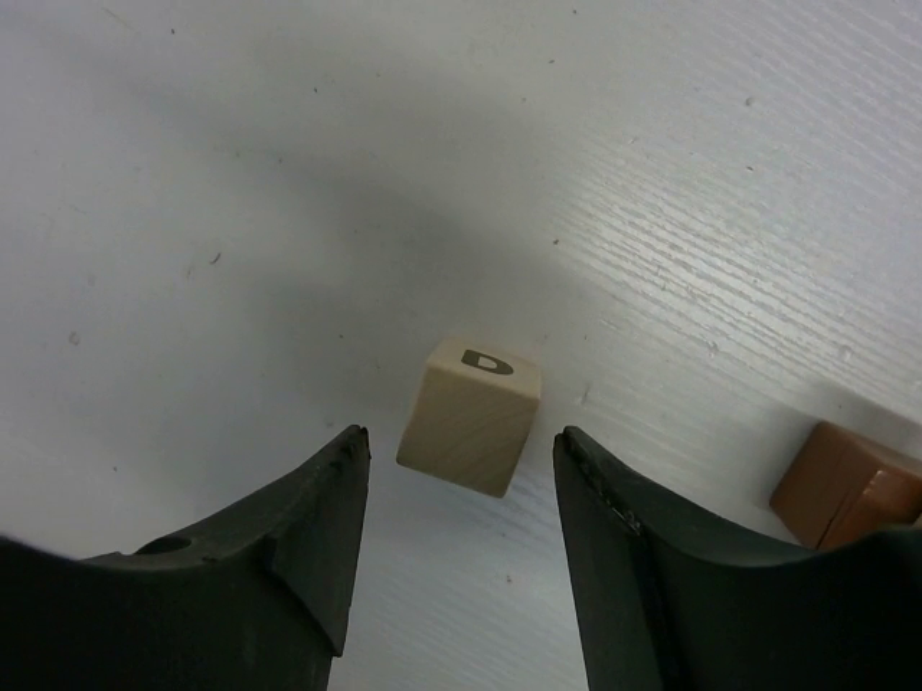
Query: From the camera's view, which of the two is not the leftmost: the light tan block at [466, 435] or the dark brown block at [846, 485]?
Result: the dark brown block
Query: If the dark brown block at [846, 485] were pushed a little toward the right edge of the frame, would it get farther from the centre?
Result: yes
